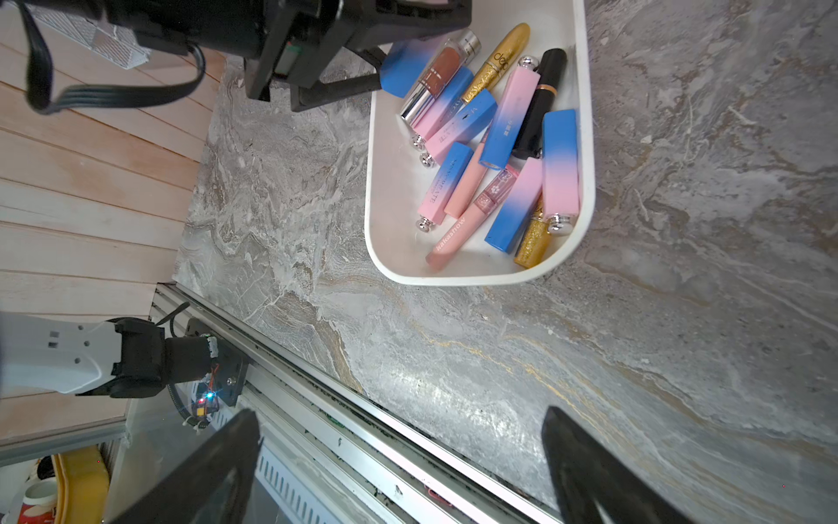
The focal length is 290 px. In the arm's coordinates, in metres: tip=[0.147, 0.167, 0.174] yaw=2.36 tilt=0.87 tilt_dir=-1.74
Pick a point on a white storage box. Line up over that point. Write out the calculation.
White storage box: at (400, 179)
Spot straight below the gripper: (524, 369)
Offset right in the picture ≈ -0.099 m
Offset up in the picture ≈ 0.162 m
Picture right, in the arm's axes = (cos(yaw), sin(yaw)) = (cos(2.36), sin(2.36)) = (-0.710, 0.704)
Picture up, in the arm's axes = (-sin(yaw), cos(yaw)) = (-0.704, -0.710)
Move = offset right · picture right + offset up · picture up = -0.099 · (-0.710, 0.704) + 0.162 · (-0.704, -0.710) = (-0.044, -0.185) m
Target = tip + move = (0.147, 0.167) + (-0.044, -0.185) = (0.103, -0.018) m
Length of the move = √((-0.044)² + (-0.185)²) = 0.190 m
Lined up to begin with (within 0.02 m)? 0.190 ≥ 0.02, so no
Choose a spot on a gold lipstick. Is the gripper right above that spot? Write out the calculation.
Gold lipstick: at (502, 59)
Spot straight below the gripper: (524, 369)
Offset right in the picture ≈ 0.003 m
Offset up in the picture ≈ 0.250 m
Picture right, in the arm's axes = (cos(yaw), sin(yaw)) = (cos(2.36), sin(2.36)) = (-0.710, 0.704)
Picture up, in the arm's axes = (-sin(yaw), cos(yaw)) = (-0.704, -0.710)
Move = offset right · picture right + offset up · picture up = 0.003 · (-0.710, 0.704) + 0.250 · (-0.704, -0.710) = (-0.178, -0.175) m
Target = tip + move = (0.147, 0.167) + (-0.178, -0.175) = (-0.031, -0.008) m
Length of the move = √((-0.178)² + (-0.175)²) = 0.250 m
Lined up (within 0.02 m)? 0.250 ≥ 0.02, so no
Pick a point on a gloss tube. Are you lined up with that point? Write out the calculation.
Gloss tube: at (432, 208)
Spot straight below the gripper: (524, 369)
Offset right in the picture ≈ -0.067 m
Offset up in the picture ≈ 0.130 m
Picture right, in the arm's axes = (cos(yaw), sin(yaw)) = (cos(2.36), sin(2.36)) = (-0.710, 0.704)
Picture up, in the arm's axes = (-sin(yaw), cos(yaw)) = (-0.704, -0.710)
Move = offset right · picture right + offset up · picture up = -0.067 · (-0.710, 0.704) + 0.130 · (-0.704, -0.710) = (-0.044, -0.139) m
Target = tip + move = (0.147, 0.167) + (-0.044, -0.139) = (0.103, 0.028) m
Length of the move = √((-0.044)² + (-0.139)²) = 0.146 m
Lined up (within 0.02 m)? 0.146 ≥ 0.02, so no
